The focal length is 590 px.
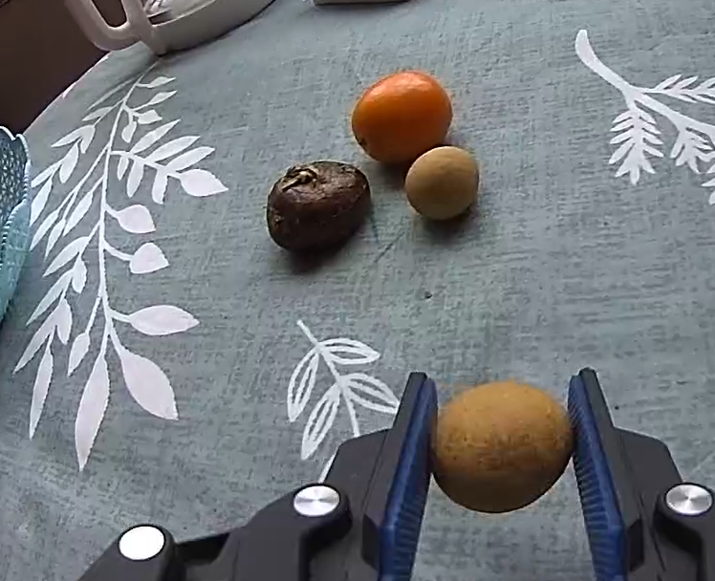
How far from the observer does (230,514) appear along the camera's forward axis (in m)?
0.17

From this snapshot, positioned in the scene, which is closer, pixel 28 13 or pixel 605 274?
pixel 605 274

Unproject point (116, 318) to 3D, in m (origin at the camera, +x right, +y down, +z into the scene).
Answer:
(-0.111, 0.014, 0.253)

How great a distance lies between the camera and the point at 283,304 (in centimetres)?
21.9

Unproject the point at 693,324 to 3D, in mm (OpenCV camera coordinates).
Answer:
(95, 11, 149)

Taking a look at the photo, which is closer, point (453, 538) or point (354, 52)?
point (453, 538)

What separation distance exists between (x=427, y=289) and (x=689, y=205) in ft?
0.31

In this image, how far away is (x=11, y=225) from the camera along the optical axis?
0.857ft

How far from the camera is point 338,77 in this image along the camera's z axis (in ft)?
1.00

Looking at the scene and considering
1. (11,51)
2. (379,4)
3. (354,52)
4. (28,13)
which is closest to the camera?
(354,52)

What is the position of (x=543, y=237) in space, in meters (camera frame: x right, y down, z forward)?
(0.062, -0.018, 0.190)

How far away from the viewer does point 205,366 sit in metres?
0.21

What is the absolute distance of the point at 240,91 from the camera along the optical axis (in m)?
0.34

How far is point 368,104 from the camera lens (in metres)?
0.23

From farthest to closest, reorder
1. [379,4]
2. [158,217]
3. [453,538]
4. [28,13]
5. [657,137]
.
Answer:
1. [28,13]
2. [379,4]
3. [158,217]
4. [657,137]
5. [453,538]

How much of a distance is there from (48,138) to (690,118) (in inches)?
17.98

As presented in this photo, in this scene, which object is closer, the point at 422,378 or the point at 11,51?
the point at 422,378

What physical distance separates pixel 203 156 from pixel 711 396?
272 millimetres

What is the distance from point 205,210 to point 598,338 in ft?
0.63

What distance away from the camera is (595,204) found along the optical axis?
7.53 inches

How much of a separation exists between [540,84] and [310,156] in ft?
0.37

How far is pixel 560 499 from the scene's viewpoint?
0.449ft
